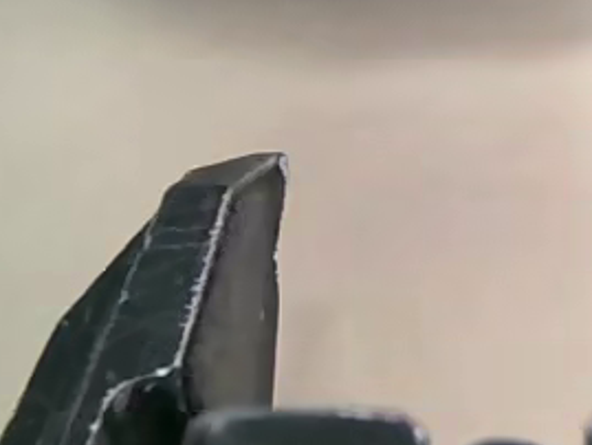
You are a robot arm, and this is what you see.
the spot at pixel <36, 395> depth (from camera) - 7 cm
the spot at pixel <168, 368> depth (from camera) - 7 cm
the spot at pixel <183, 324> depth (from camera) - 7 cm
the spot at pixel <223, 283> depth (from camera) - 7 cm
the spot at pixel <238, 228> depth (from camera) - 8 cm
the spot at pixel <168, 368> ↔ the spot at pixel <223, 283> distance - 1 cm
